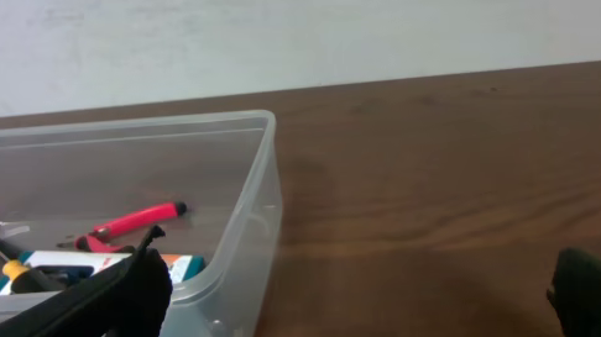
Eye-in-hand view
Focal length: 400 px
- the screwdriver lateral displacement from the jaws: left by 21.3 centimeters
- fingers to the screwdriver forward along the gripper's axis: 12.2 centimeters
